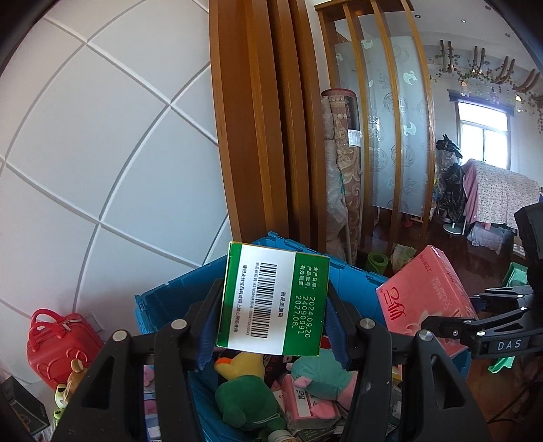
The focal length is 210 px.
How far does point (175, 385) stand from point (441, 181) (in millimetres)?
3787

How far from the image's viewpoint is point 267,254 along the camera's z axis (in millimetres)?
106

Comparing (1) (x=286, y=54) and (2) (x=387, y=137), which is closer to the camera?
(1) (x=286, y=54)

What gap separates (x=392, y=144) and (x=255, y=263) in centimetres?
127.9

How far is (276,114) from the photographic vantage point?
0.64 metres

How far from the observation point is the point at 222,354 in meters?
0.43

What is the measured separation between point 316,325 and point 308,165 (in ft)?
2.70

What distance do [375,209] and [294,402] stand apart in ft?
4.59

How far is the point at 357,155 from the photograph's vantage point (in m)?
1.02

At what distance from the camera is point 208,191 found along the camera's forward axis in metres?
0.71

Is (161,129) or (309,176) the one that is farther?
(309,176)

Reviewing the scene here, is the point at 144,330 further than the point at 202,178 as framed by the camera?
No

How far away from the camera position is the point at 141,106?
0.46 meters

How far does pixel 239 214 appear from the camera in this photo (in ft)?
2.27

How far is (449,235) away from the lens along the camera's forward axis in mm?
2382

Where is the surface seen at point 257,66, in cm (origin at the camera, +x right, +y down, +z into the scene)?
(-4.3, -53.4, 53.1)

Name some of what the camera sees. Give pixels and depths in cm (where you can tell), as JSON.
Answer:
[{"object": "blue bin", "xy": [170, 299], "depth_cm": 42.4}, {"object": "wooden pillar", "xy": [258, 136], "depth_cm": 65.1}, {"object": "red toy suitcase", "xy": [58, 343]}, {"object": "green medicine box", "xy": [273, 299], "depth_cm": 10.0}]

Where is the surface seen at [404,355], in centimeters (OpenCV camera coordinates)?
(5.4, 5.1, 6.0)
